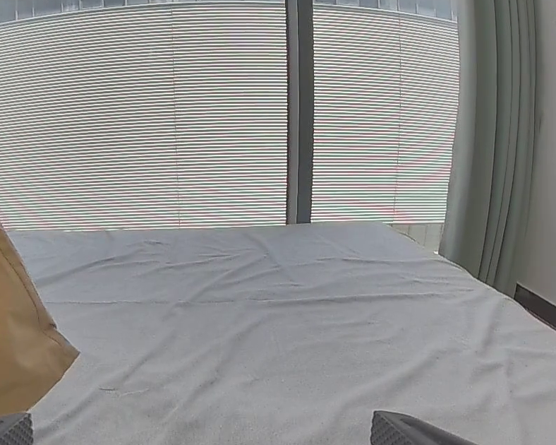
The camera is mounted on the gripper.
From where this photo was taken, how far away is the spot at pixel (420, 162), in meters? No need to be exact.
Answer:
1.60 m
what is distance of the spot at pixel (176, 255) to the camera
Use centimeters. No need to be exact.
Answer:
110 cm
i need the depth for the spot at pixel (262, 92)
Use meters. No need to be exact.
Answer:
1.51 m
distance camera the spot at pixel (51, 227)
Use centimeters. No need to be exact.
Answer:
141 cm
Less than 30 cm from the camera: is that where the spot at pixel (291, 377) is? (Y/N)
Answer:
N
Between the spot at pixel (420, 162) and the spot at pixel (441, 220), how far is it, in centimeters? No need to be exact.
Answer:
29 cm
